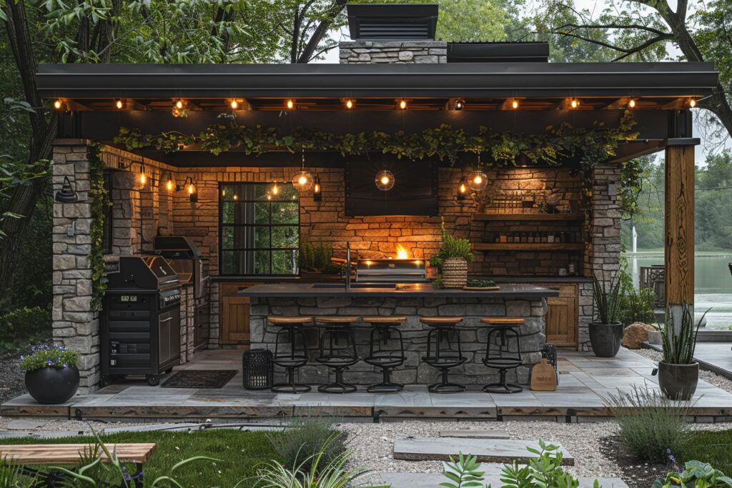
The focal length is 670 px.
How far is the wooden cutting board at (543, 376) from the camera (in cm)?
715.2
